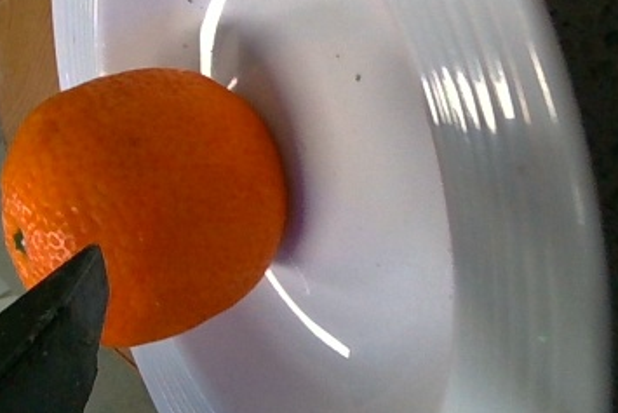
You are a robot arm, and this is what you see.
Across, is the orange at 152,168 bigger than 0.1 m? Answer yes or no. no
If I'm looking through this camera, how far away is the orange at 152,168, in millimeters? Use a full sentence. The camera sees the orange at 152,168 at a depth of 156 mm.
